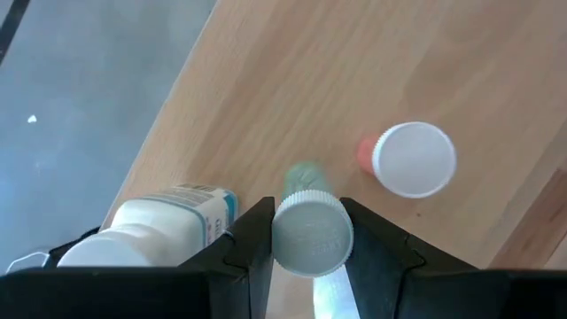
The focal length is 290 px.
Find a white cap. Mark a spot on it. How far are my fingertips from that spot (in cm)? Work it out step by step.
Where the fingertips would meet: pixel (311, 212), depth ≈ 11.0 cm
White cap: pixel (414, 154), depth ≈ 9.7 cm
Ahead = object depth - fingertip depth = 9.7 - 11.0 = -1.3 cm
Right of the fingertips ≈ 3.4 cm
Down from the fingertips ≈ -2.2 cm
Straight-line distance = √(ahead² + right² + down²) = √((-1.3)² + 3.4² + (-2.2)²) = 4.3 cm
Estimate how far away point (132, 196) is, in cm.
17.6
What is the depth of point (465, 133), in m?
0.152
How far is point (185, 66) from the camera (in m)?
0.168
